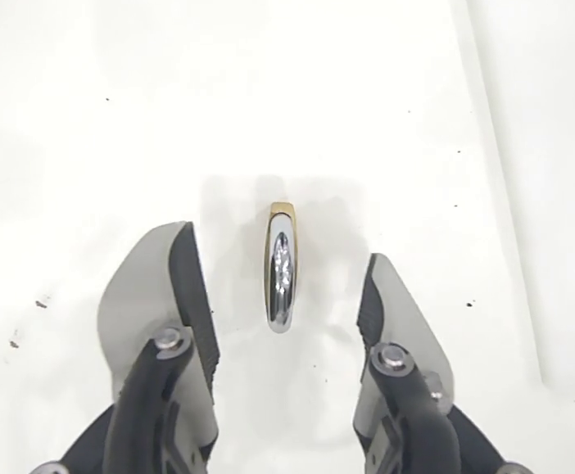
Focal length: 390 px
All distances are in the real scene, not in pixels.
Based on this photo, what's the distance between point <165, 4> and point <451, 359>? ~7.7 in.
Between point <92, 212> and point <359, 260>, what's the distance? ~4.6 in.
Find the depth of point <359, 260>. ~6.7 in.
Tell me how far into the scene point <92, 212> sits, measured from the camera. ~6.5 in.
